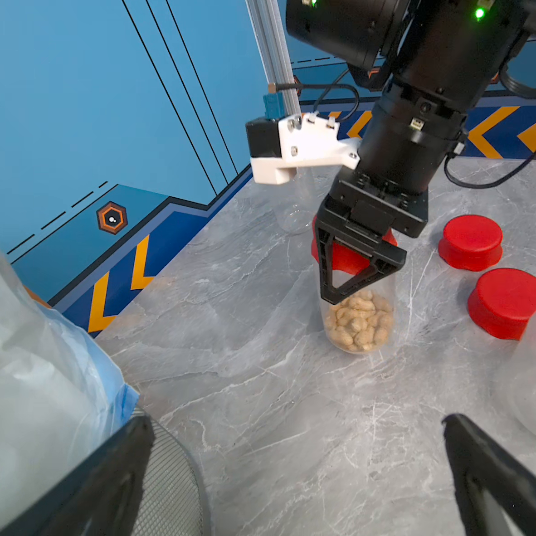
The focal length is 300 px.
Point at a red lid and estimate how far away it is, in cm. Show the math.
Position in the image: (507, 296)
Opposite edges: (483, 328), (527, 273)
Size in pixels = √((527 − 483)² + (328 − 273)²) = 70 px
True size ≈ 7.3 cm
Distance = focal length × true size ÷ size in pixels = 300 × 7.3 ÷ 70 = 31.3 cm
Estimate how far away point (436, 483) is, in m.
0.249
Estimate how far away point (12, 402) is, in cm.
12.0
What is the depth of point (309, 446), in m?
0.290
